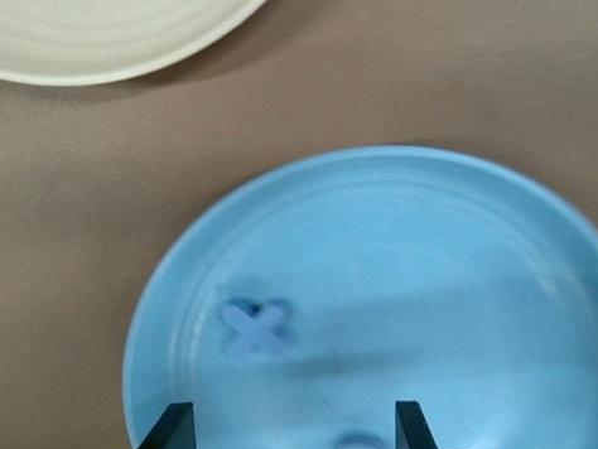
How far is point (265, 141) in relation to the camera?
18.9 centimetres

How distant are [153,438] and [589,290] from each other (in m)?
0.159

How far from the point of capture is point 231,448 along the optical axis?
0.210 meters

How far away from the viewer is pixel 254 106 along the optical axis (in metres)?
0.186

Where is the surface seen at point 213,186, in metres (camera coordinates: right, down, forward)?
(-0.033, -0.015, 0.194)

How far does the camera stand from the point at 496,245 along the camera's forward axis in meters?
0.184

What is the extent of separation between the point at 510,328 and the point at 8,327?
0.212 m

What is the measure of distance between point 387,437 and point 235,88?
0.157 m

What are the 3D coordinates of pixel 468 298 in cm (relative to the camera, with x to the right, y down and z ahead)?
(6.8, 3.0, 19.1)

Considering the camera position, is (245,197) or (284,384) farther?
(284,384)

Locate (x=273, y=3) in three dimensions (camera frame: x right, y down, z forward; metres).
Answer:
(-0.009, -0.079, 0.178)

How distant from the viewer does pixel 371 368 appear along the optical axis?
0.658ft

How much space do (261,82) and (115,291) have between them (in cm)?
10.5

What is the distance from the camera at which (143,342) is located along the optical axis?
7.26 inches

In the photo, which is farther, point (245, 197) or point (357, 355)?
point (357, 355)

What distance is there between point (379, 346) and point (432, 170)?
0.251ft

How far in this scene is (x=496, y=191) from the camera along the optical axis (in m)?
0.168

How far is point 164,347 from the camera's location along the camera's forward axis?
0.632ft

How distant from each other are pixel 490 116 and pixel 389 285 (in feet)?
0.246

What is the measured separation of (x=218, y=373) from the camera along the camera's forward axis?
0.204 m
